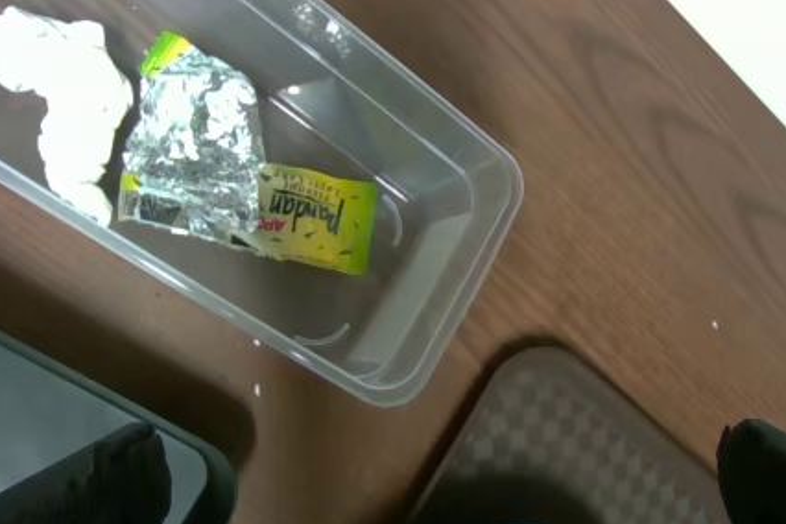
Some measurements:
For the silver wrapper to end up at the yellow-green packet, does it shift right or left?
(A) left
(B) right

(B)

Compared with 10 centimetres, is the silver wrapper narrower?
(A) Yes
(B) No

(A)

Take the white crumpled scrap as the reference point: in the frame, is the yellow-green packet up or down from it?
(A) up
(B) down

(B)

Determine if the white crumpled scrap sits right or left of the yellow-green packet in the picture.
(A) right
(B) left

(B)

